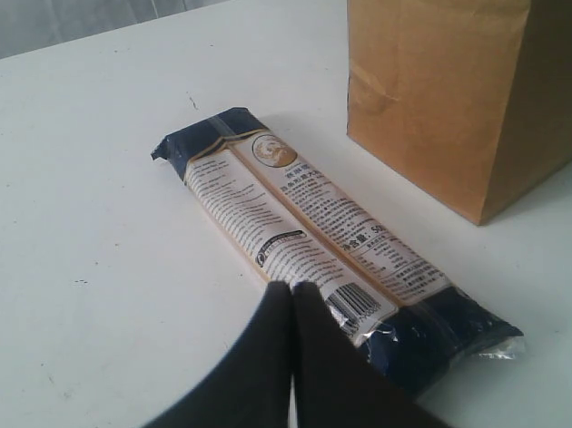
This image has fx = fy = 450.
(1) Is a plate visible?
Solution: No
(2) Where in the image can you see the can?
Solution: The camera can't see the can from here.
(3) is the noodle packet at x=315, y=225 closer than 0.13 m to the camera
Solution: No
(4) How far from the camera would you say the spot at x=353, y=91 is?
Solution: The photo places the spot at x=353, y=91 at a depth of 0.346 m.
